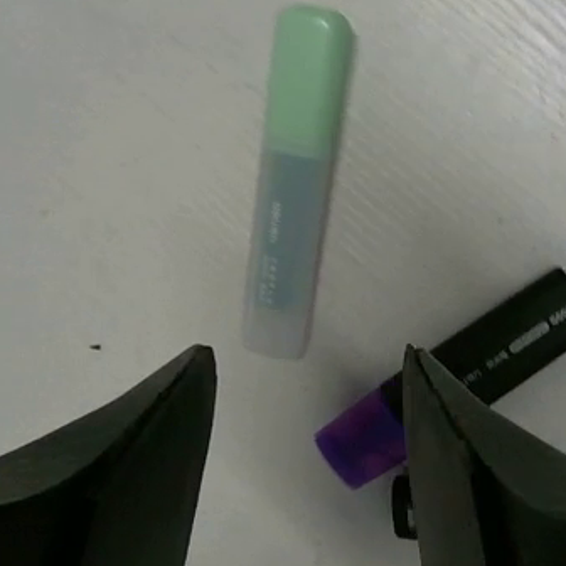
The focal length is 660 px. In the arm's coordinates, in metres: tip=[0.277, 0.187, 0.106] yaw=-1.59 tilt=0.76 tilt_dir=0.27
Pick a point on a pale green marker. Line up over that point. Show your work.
Pale green marker: pixel (293, 202)
Where the gripper would land: (383, 295)
Error right in the picture: about -0.028 m
Error up in the picture: about 0.032 m
Picture right, in the arm's axes = (cos(yaw), sin(yaw)) = (cos(-1.59), sin(-1.59)) = (-0.019, -1.000)
Picture up, in the arm's axes = (-sin(yaw), cos(yaw)) = (1.000, -0.019)
Move = error right * picture right + error up * picture up = -0.028 * (-0.019, -1.000) + 0.032 * (1.000, -0.019) = (0.033, 0.027) m
Target = tip + move = (0.277, 0.187) + (0.033, 0.027) = (0.310, 0.214) m
Distance to move = sqrt(0.033^2 + 0.027^2) = 0.043 m
Lined up already (within 0.02 m)? 0.043 >= 0.02, so no
